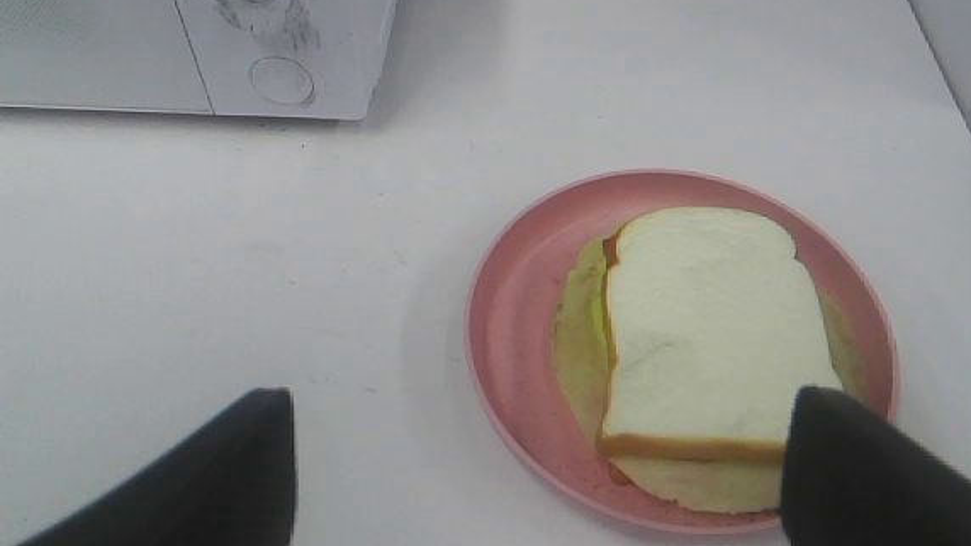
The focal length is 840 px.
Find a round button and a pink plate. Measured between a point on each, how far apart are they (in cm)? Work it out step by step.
Round button: pixel (280, 82), depth ≈ 49.8 cm
Pink plate: pixel (527, 265), depth ≈ 46.1 cm
Difference in the image plane ≈ 17.9 cm
Depth difference = 49.8 - 46.1 = 3.7 cm
Straight-line distance = √(difference in the image plane² + depth difference²) = √(17.9² + 3.7²) = 18.3 cm
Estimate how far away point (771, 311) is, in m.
0.404
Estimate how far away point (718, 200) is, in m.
0.488
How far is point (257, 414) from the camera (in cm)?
10.5
